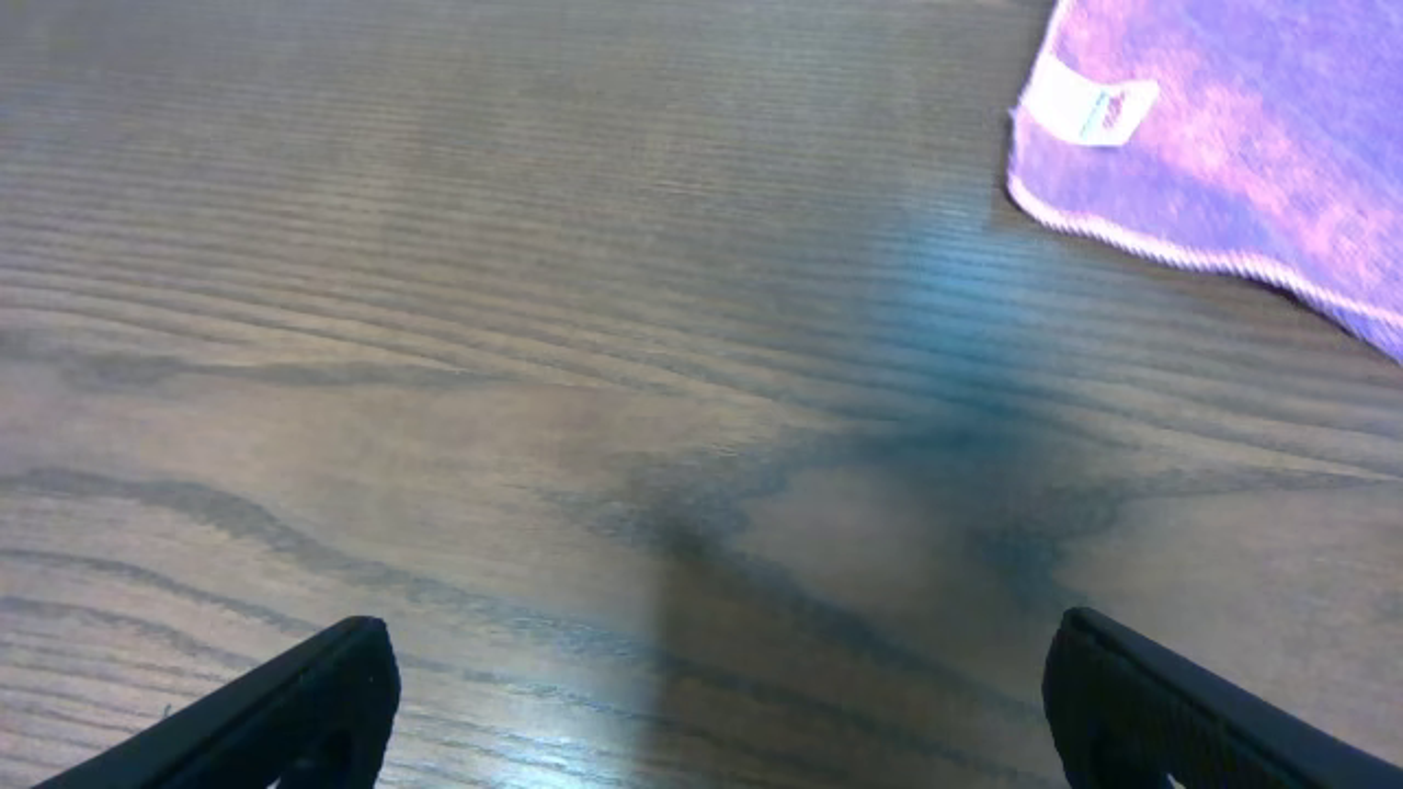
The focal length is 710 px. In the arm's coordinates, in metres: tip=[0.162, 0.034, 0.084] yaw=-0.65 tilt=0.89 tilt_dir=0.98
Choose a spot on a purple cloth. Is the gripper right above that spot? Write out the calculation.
Purple cloth: pixel (1250, 187)
Going straight down, the gripper lands at: (727, 683)
Gap right in the picture ~ 0.169 m
Gap up in the picture ~ 0.148 m
Picture right, in the arm's axes = (cos(yaw), sin(yaw)) = (cos(-0.65), sin(-0.65)) = (0.796, -0.605)
Picture up, in the arm's axes = (-sin(yaw), cos(yaw)) = (0.605, 0.796)
Move = gap right * picture right + gap up * picture up = 0.169 * (0.796, -0.605) + 0.148 * (0.605, 0.796) = (0.224, 0.016) m
Target = tip + move = (0.162, 0.034) + (0.224, 0.016) = (0.386, 0.050) m
Length of the move = sqrt(0.224**2 + 0.016**2) = 0.225 m
Lined up (within 0.02 m)? 0.225 >= 0.02, so no
